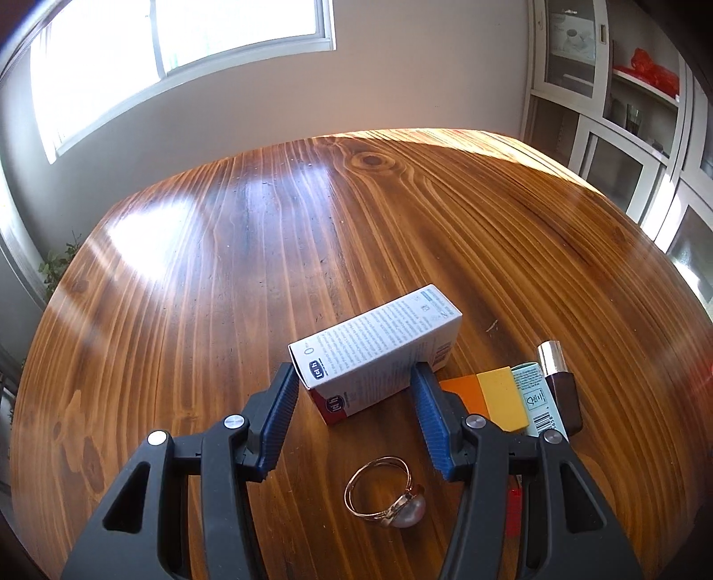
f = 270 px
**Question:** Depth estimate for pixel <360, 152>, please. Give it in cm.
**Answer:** 39.6 centimeters

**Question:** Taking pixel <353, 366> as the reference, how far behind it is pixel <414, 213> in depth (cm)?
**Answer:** 15.8 centimeters

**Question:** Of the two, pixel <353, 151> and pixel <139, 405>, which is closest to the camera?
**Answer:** Pixel <139, 405>

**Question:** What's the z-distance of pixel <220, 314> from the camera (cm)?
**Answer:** 18.8 centimeters

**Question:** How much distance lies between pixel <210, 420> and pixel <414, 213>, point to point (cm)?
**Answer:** 24.8 centimeters

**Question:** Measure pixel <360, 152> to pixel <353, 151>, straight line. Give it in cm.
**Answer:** 1.6 centimeters

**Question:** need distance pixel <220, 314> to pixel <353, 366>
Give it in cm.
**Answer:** 13.1 centimeters

